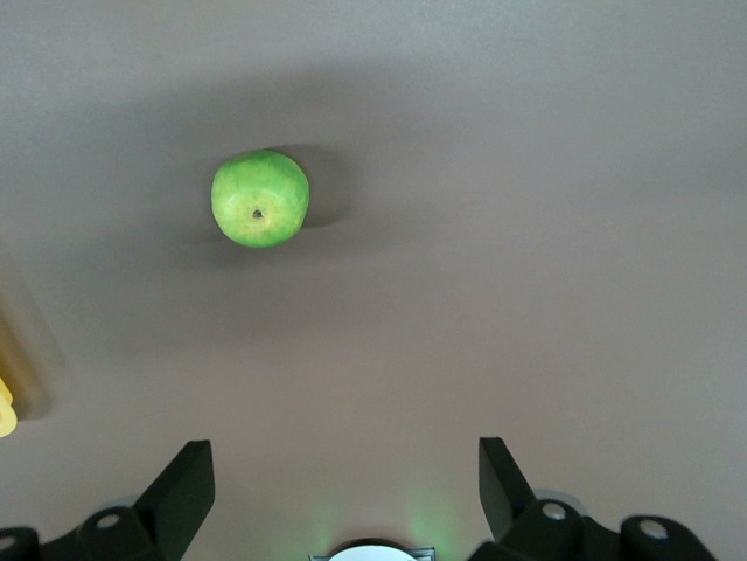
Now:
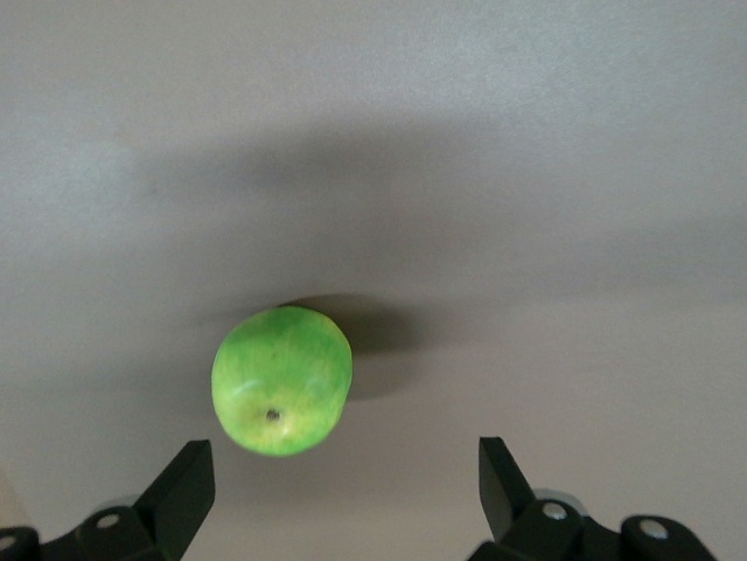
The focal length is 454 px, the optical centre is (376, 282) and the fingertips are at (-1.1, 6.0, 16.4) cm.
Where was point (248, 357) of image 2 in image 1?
[240, 172]
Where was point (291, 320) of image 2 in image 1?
[268, 154]
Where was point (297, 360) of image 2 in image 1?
[274, 175]
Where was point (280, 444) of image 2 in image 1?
[262, 235]
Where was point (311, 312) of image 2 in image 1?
[280, 154]
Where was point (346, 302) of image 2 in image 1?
[305, 149]
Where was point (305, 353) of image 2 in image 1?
[279, 172]
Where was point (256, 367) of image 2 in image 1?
[246, 179]
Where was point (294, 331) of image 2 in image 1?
[271, 159]
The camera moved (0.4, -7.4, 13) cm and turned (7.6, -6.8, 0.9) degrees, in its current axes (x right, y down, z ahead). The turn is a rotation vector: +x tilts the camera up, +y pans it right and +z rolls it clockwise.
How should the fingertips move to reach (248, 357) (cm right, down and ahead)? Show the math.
In image 1: (240, 172)
Lens distortion: small
Without the rotation = (240, 172) rotated by (-7.6, 6.8, -0.9) degrees = (298, 238)
Shift in y = 238 - 357 = -119 px
Pixels from centre = 238 - 282 = -44 px
Depth = (focal length * move down - pixels from centre * move ahead) / shift = (454 * (-7.4) - (-44) * 13) / (-119) = (-3359.6 - (-572)) / (-119) = -2787.6 / (-119) = 23.4 cm
Right of the camera = (x - centre x) * depth / focal length = (248 - 376) * 23.4 / 454 = -6.6 cm
Down from the camera = (y - centre y) * depth / focal length = (357 - 282) * 23.4 / 454 = 3.9 cm
Offset = (right, down, depth) - fingertips = (-6.6, 3.9, 23.4) - (-1.1, 6.0, 16.4) = (-5.5, -2.1, 7.0) cm
Is that point where the fingertips would close? no
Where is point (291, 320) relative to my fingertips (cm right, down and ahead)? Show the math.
In image 1: (268, 154)
Lens distortion: small
Without the rotation = (268, 154) rotated by (-7.6, 6.8, -0.9) degrees = (324, 220)
Shift in y = 220 - 320 = -100 px
Pixels from centre = 220 - 282 = -62 px
Depth = (focal length * move down - pixels from centre * move ahead) / shift = (454 * (-7.4) - (-62) * 13) / (-100) = (-3359.6 - (-806)) / (-100) = -2553.6 / (-100) = 25.5 cm
Right of the camera = (x - centre x) * depth / focal length = (291 - 376) * 25.5 / 454 = -4.8 cm
Down from the camera = (y - centre y) * depth / focal length = (320 - 282) * 25.5 / 454 = 2.1 cm
Offset = (right, down, depth) - fingertips = (-4.8, 2.1, 25.5) - (-1.1, 6.0, 16.4) = (-3.7, -3.9, 9.1) cm
Is that point where the fingertips would close? no
